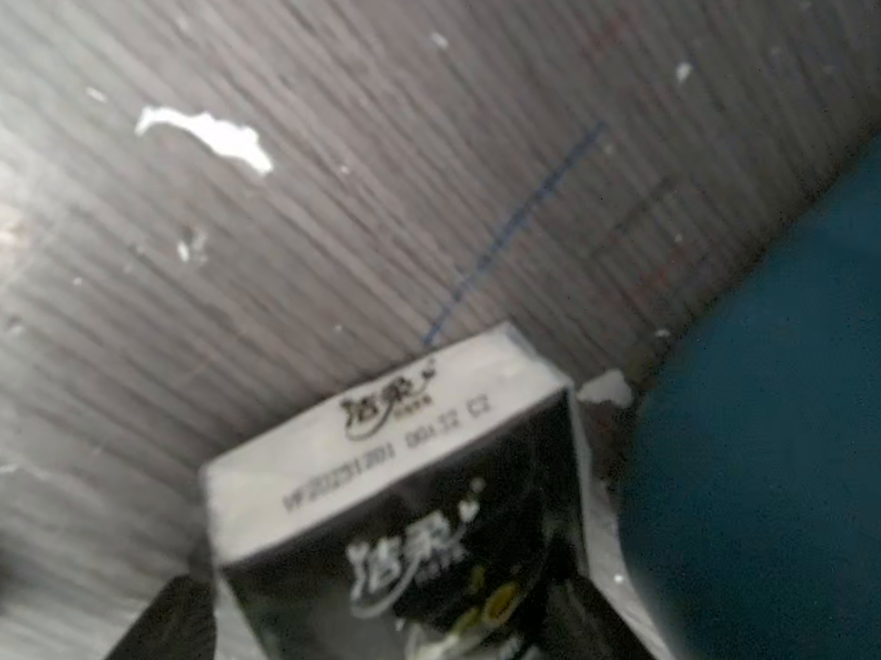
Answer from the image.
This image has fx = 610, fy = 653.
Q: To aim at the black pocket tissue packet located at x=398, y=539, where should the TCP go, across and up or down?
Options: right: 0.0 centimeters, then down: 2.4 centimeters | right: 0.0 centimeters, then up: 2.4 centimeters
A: right: 0.0 centimeters, then up: 2.4 centimeters
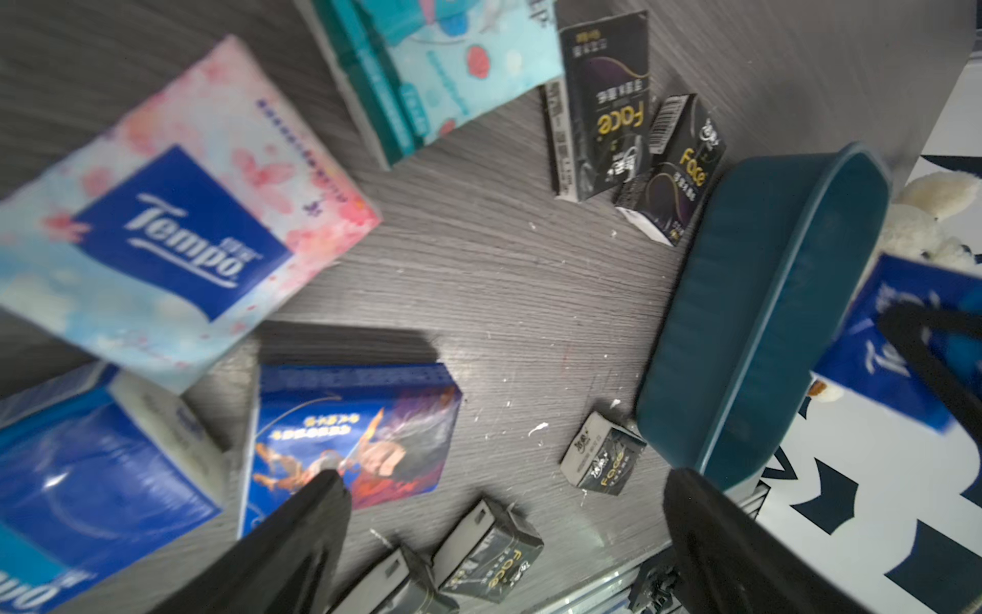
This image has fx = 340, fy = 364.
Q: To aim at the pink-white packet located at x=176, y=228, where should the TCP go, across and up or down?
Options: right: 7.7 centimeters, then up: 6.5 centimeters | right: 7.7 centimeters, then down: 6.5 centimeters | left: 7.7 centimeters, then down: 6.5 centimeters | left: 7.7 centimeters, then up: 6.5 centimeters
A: left: 7.7 centimeters, then up: 6.5 centimeters
